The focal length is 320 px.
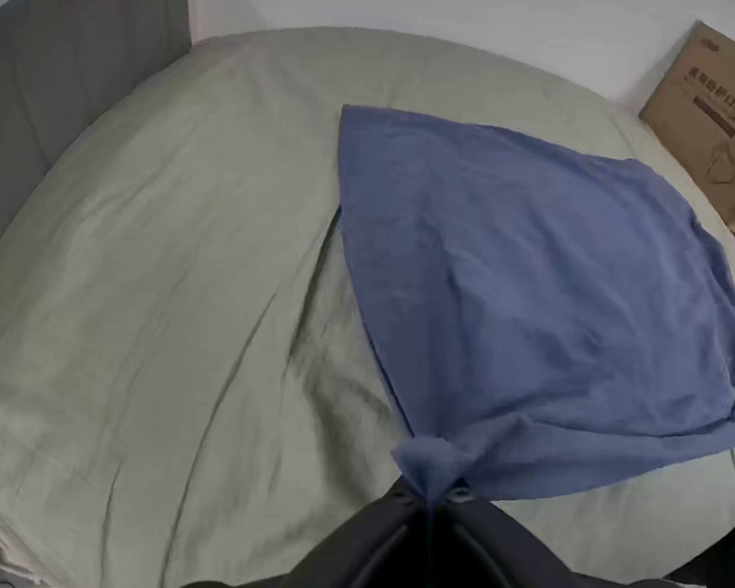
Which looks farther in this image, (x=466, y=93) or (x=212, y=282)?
(x=466, y=93)

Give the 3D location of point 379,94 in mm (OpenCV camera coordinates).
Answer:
(6, -309, 449)

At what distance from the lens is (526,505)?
0.159 meters

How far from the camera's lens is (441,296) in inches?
9.27

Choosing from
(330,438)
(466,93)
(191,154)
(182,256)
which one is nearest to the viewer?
(330,438)

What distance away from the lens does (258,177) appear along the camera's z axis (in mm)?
314

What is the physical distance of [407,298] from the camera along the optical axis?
23.6 cm

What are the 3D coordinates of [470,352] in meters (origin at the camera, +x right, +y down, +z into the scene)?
(0.070, 0.039, 0.210)

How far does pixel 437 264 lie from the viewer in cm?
25.3

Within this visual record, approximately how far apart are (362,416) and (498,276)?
6.13 inches

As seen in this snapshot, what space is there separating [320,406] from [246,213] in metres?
0.189

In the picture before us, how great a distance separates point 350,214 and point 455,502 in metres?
0.250

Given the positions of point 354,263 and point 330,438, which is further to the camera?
point 354,263

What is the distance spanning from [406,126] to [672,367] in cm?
40.1

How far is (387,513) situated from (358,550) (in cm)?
1.7

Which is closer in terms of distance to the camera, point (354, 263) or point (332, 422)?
point (332, 422)

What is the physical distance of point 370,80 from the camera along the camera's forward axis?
48.4 cm

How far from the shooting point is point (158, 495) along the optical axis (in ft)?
0.504

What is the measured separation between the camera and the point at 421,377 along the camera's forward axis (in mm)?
202

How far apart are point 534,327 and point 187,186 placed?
1.177 ft

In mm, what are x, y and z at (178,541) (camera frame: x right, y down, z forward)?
(-126, 141, 139)

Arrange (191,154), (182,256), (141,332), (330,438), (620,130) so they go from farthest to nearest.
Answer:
1. (620,130)
2. (191,154)
3. (182,256)
4. (141,332)
5. (330,438)

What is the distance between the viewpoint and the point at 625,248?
299mm
